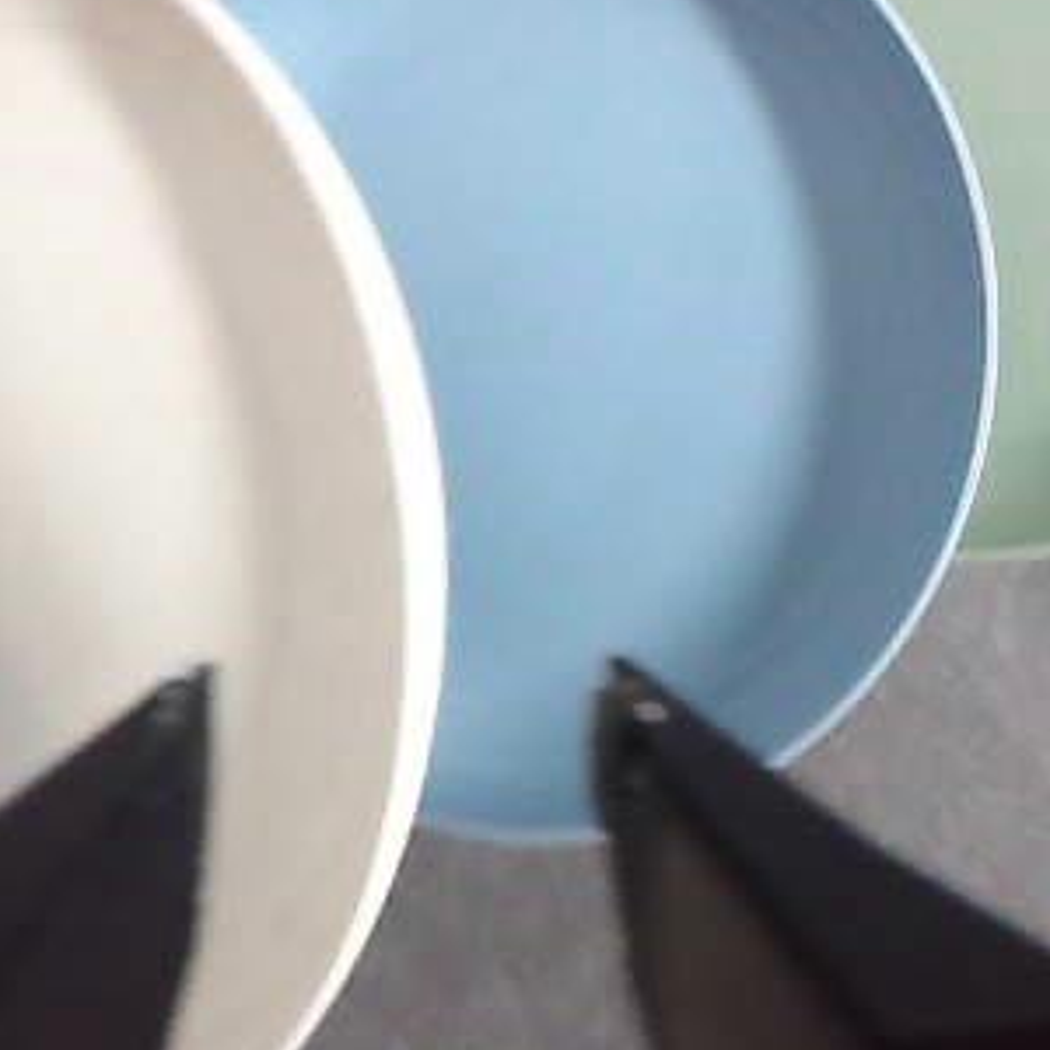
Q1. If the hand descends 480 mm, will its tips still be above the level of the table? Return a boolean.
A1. False

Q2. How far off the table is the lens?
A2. 349 mm

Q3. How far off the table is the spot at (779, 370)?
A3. 133 mm

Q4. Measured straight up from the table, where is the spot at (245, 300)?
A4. 168 mm

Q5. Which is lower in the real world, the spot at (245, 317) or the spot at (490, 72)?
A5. The spot at (490, 72)

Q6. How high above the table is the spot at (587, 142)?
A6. 126 mm

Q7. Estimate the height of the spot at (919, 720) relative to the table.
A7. 0 mm

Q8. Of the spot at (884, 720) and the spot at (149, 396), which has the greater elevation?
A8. The spot at (149, 396)

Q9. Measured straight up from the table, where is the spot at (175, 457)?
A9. 139 mm

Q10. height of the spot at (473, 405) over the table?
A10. 79 mm

